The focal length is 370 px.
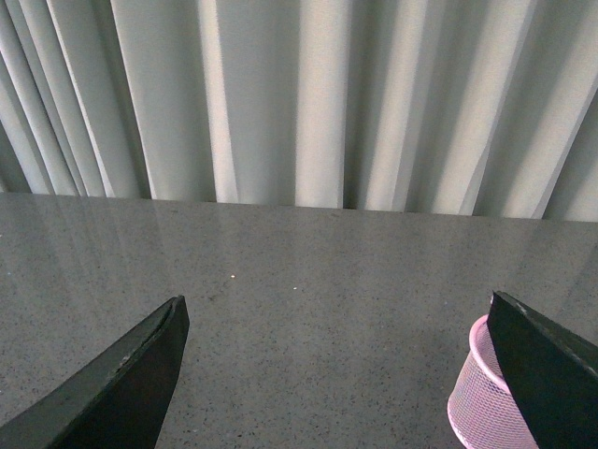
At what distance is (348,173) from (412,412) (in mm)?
429

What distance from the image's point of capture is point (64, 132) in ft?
2.040

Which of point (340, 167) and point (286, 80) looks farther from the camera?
point (340, 167)

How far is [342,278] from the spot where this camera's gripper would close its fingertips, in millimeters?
415

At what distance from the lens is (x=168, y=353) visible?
0.087m

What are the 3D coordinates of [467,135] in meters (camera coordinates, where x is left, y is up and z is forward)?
(-0.273, 0.153, 0.599)

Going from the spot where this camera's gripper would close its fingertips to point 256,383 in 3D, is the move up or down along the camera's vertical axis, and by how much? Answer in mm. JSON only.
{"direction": "down", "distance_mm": 131}

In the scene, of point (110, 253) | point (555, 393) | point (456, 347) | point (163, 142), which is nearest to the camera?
point (555, 393)

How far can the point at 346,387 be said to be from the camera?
366mm

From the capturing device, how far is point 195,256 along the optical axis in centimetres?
54.7

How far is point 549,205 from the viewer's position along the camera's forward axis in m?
0.681

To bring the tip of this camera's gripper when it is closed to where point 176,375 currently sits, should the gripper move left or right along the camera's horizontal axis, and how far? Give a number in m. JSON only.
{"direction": "left", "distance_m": 0.040}

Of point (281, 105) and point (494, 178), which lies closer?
point (281, 105)

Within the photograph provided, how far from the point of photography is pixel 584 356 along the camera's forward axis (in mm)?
72

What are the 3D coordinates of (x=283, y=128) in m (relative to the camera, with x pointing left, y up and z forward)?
(0.026, 0.172, 0.635)

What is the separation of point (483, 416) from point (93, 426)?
1.009 ft

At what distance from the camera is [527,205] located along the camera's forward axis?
2.175 ft

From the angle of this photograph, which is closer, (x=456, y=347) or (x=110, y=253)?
(x=456, y=347)

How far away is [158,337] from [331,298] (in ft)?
1.334

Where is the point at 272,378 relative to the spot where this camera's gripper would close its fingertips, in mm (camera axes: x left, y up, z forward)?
(36, -128, 272)

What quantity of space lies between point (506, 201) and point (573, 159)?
0.396 feet

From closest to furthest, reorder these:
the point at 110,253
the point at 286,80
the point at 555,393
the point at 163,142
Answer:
1. the point at 555,393
2. the point at 110,253
3. the point at 286,80
4. the point at 163,142

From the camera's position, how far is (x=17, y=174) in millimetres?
717

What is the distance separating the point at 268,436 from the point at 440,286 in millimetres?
299

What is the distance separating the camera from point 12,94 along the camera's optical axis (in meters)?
0.603

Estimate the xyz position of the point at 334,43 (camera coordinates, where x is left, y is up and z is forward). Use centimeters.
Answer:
(-5.0, 26.4, 52.5)

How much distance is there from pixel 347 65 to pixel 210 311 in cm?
39.5
